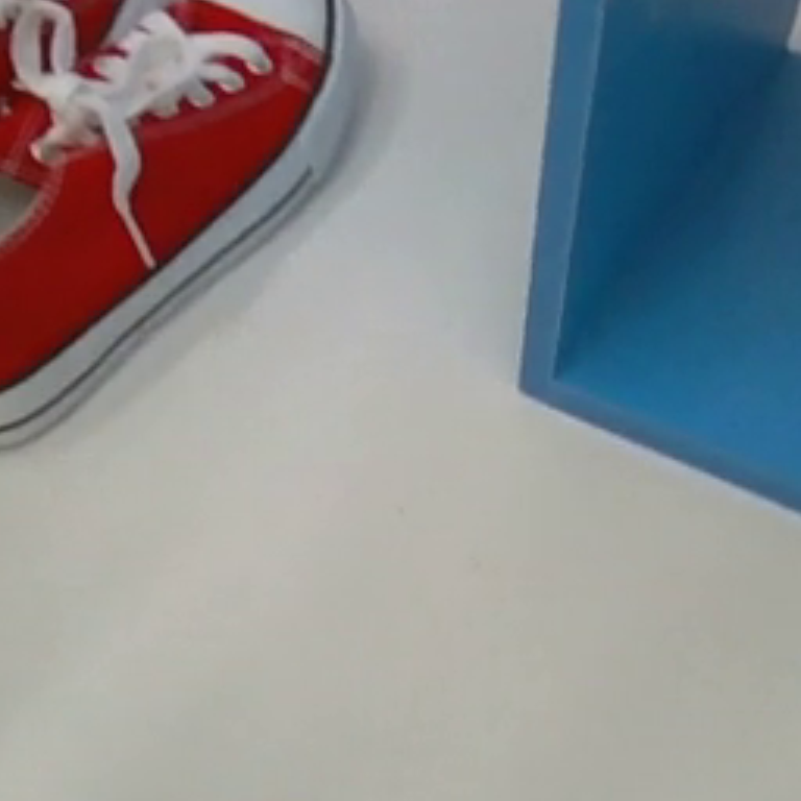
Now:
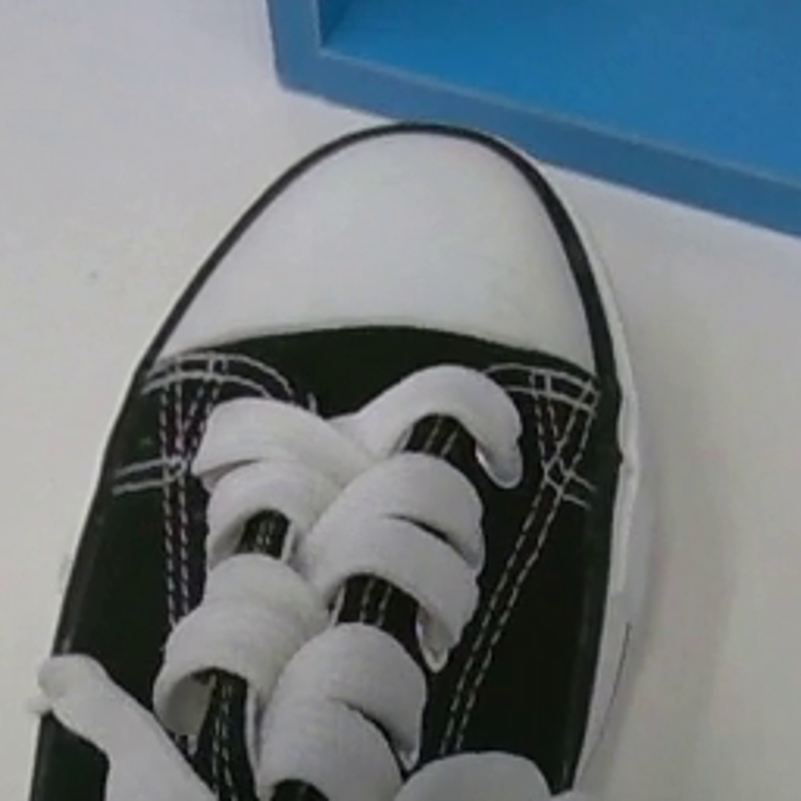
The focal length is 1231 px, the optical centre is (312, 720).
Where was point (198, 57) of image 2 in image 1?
[468, 367]
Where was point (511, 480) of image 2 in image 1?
moved
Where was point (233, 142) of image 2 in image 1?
[491, 430]
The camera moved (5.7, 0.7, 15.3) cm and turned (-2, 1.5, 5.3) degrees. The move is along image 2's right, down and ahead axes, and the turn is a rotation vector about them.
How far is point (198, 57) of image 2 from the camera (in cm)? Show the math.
Match in image 1: (468, 367)
Lens distortion: small
Without the rotation = (468, 367) rotated by (2, -1.5, -5.3) degrees = (401, 309)
Disparity in y = 309 - 57 = 252 px
Pixels from centre = 309 - 720 = -411 px
Depth = (focal length · move down - pixels from centre · move ahead) / disparity = (1231 · 0.7 - (-411) · 15.3) / 252 = (861.7 - (-6288.3)) / 252 = 7150 / 252 = 28.4 cm
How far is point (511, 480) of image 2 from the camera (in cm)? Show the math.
Match in image 1: it moved, so can't triangulate
Depth ≈ 16.0 cm
